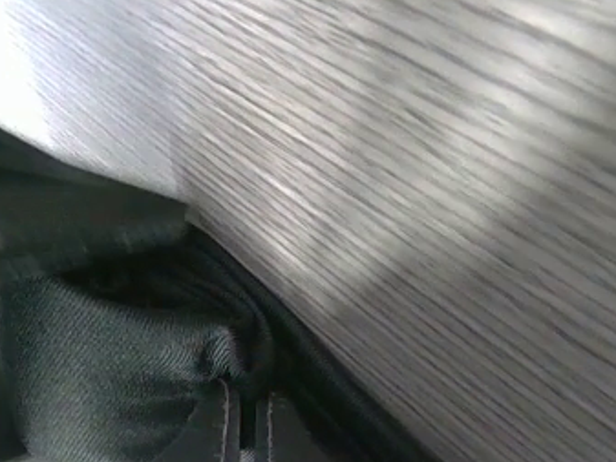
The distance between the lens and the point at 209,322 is 13.7 cm.
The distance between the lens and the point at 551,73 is 7.9 cm.
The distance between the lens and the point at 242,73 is 12.1 cm.
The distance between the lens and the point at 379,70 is 9.7 cm.
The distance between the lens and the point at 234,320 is 13.9 cm.
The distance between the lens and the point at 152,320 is 13.6 cm.
